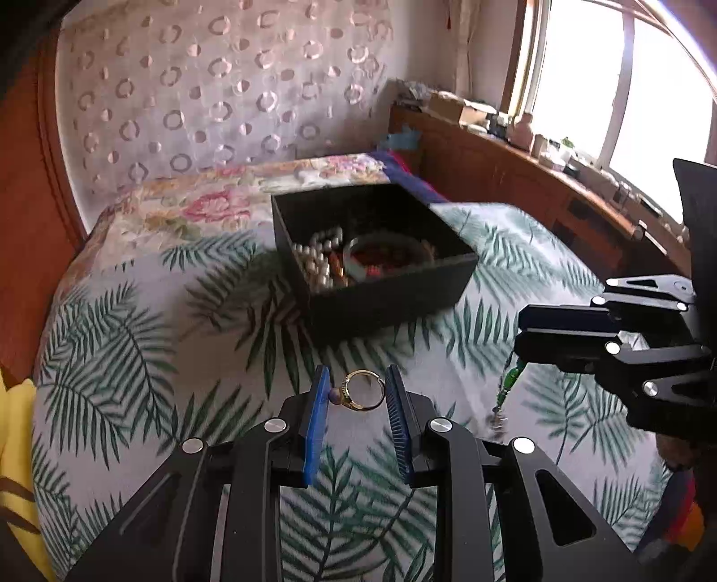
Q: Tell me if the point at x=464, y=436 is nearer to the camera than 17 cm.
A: Yes
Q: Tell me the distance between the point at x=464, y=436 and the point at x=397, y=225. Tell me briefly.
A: Approximately 22.4 cm.
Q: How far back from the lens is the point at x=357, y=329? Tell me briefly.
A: 18.5 cm.
